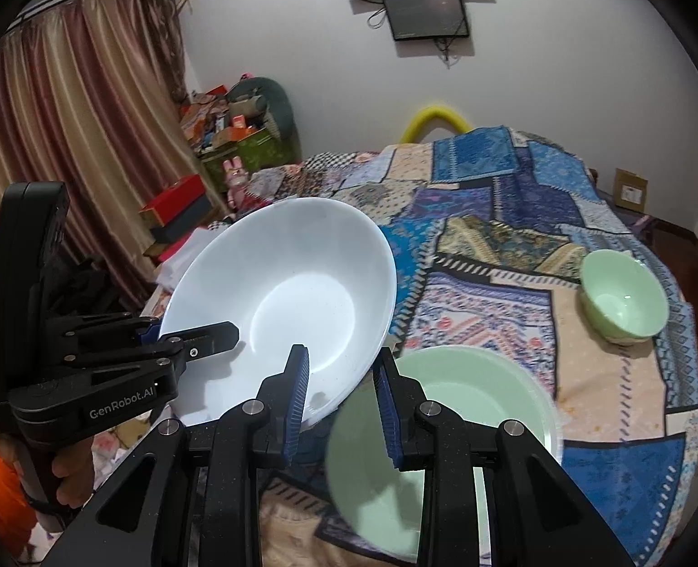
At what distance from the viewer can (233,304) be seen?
18.4 centimetres

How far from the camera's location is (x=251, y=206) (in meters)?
1.025

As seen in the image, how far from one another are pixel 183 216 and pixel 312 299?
3.490ft

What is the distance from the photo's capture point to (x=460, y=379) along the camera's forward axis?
9.09 inches

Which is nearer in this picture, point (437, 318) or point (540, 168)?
point (437, 318)

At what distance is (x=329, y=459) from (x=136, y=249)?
1669 millimetres

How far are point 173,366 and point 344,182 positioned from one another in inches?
30.68

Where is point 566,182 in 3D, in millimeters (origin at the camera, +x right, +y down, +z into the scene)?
(552, -256, 515)

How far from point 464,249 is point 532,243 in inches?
4.21

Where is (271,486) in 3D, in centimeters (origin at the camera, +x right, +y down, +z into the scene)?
(-6.9, 18.6, 20.0)

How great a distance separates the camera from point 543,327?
25.9cm

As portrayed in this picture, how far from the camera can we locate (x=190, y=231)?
1006 mm

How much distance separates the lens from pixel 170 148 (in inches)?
53.46

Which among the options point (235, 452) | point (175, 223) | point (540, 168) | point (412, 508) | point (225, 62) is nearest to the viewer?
point (235, 452)

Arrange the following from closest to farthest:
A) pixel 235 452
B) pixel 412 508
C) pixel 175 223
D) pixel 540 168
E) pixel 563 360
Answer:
1. pixel 235 452
2. pixel 412 508
3. pixel 563 360
4. pixel 540 168
5. pixel 175 223

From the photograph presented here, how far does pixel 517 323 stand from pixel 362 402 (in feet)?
0.636

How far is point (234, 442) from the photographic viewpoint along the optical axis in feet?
0.200

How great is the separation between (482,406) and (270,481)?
0.670 ft

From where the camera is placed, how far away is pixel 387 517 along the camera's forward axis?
0.158 meters

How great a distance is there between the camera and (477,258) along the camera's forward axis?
350 millimetres

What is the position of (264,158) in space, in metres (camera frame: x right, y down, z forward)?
(-0.507, -0.768, 1.536)

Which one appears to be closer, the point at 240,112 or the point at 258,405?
the point at 258,405

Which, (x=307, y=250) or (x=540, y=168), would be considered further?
(x=540, y=168)
